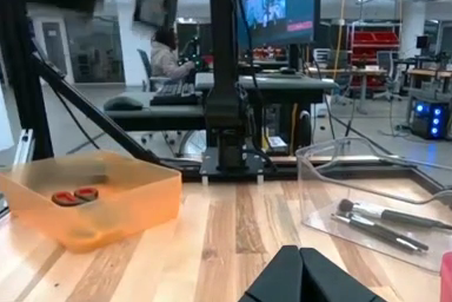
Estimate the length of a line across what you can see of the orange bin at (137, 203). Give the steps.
True size ≈ 26.4 cm
Edges: (13, 214), (180, 186)
Size in the image = √((180 − 13)² + (214 − 186)²) = 169 px
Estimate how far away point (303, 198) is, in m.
0.578
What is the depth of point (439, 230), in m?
0.549
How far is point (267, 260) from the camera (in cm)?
47.6
